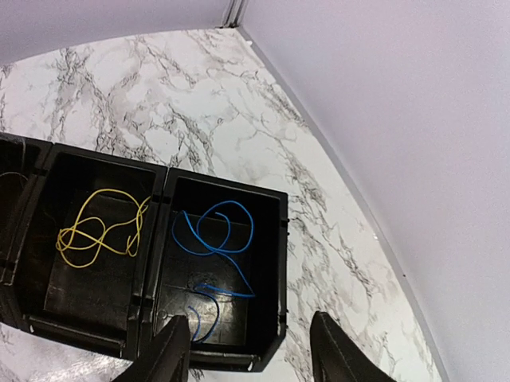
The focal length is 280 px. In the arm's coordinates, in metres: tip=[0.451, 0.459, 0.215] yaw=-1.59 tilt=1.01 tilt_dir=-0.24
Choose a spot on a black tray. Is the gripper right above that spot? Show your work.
Black tray: at (24, 155)
Where the gripper would land: (187, 328)
Gap right in the picture ≈ -0.201 m
Gap up in the picture ≈ 0.138 m
Picture right, in the arm's axes = (cos(yaw), sin(yaw)) = (cos(-1.59), sin(-1.59)) = (-0.019, -1.000)
Picture up, in the arm's axes = (-sin(yaw), cos(yaw)) = (1.000, -0.019)
Move = gap right · picture right + gap up · picture up = -0.201 · (-0.019, -1.000) + 0.138 · (1.000, -0.019) = (0.142, 0.198) m
New position = tip + move = (0.451, 0.459) + (0.142, 0.198) = (0.593, 0.657) m
Distance to move = √(0.142² + 0.198²) = 0.244 m
Lined up (within 0.02 m)? 0.244 ≥ 0.02, so no
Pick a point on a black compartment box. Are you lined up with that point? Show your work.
Black compartment box: at (249, 334)
Where the gripper would land: (187, 328)
Gap right in the picture ≈ 0.064 m
Gap up in the picture ≈ -0.005 m
Picture right, in the arm's axes = (cos(yaw), sin(yaw)) = (cos(-1.59), sin(-1.59)) = (-0.019, -1.000)
Picture up, in the arm's axes = (-sin(yaw), cos(yaw)) = (1.000, -0.019)
Move = gap right · picture right + gap up · picture up = 0.064 · (-0.019, -1.000) + (-0.005) · (1.000, -0.019) = (-0.006, -0.064) m
New position = tip + move = (0.451, 0.459) + (-0.006, -0.064) = (0.445, 0.395) m
Distance to move = √((-0.006)² + (-0.064)²) = 0.064 m
Lined up (within 0.02 m)? 0.064 ≥ 0.02, so no
